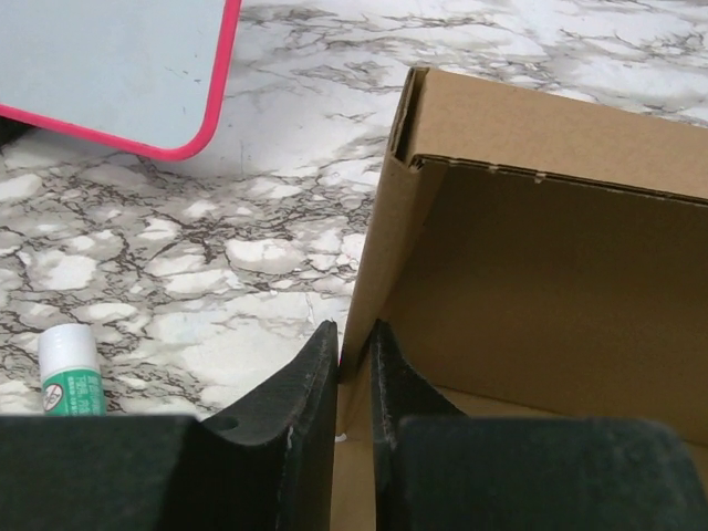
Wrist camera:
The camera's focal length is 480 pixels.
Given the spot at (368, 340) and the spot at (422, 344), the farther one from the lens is the spot at (422, 344).
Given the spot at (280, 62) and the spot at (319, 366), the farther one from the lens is the spot at (280, 62).
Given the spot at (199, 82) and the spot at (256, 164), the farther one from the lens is the spot at (256, 164).
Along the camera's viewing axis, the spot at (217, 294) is 23 cm out.
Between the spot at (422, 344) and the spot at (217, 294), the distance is 10 cm.
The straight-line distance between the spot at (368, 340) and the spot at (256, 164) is 19 cm.
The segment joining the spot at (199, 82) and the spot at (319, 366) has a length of 18 cm.
